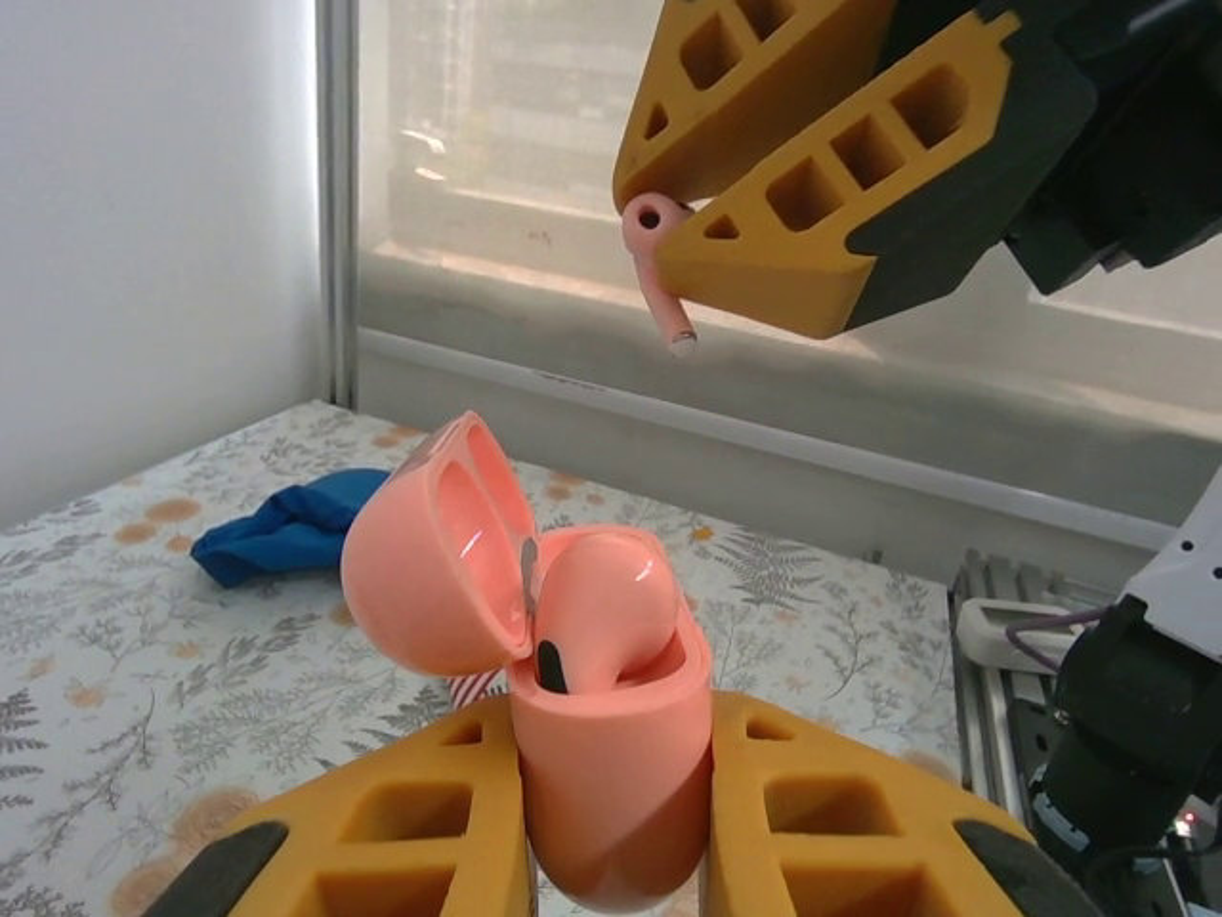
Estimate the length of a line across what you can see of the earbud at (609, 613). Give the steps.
Real size ≈ 1.5 cm
Edge pixels: (537, 613), (676, 613)
Size in pixels = 676 − 537 = 139 px
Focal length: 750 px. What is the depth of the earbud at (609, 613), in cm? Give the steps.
Distance from the camera = focal length × real size ÷ size in pixels = 750 × 1.5 ÷ 139 = 8.1 cm
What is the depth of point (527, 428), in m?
0.914
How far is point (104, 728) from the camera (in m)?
0.418
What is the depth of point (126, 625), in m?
0.494
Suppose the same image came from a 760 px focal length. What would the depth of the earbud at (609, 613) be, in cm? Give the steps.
Distance from the camera = focal length × real size ÷ size in pixels = 760 × 1.5 ÷ 139 = 8.2 cm
